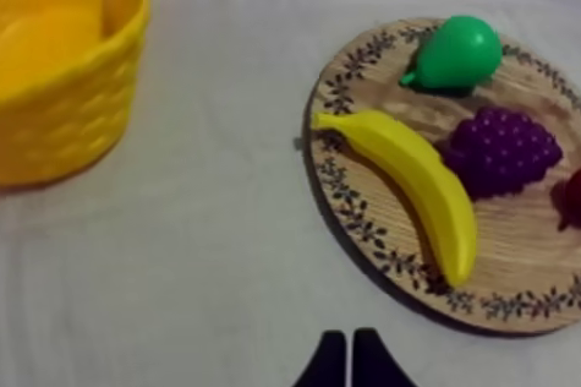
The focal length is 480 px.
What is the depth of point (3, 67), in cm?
33.9
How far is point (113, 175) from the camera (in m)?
0.326
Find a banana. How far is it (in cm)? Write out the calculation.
Location: (383, 137)
Edge pixels: (352, 114), (475, 255)
Apparent span = sqrt((475 - 352)**2 + (255 - 114)**2) = 187 px
True span ~ 13.7 cm
Distance = focal length * true span / apparent span = 480 * 13.7 / 187 = 35.2 cm
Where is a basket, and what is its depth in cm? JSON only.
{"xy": [23, 135], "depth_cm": 24.3}
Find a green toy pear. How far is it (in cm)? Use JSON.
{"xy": [460, 55], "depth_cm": 37.8}
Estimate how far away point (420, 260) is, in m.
0.338
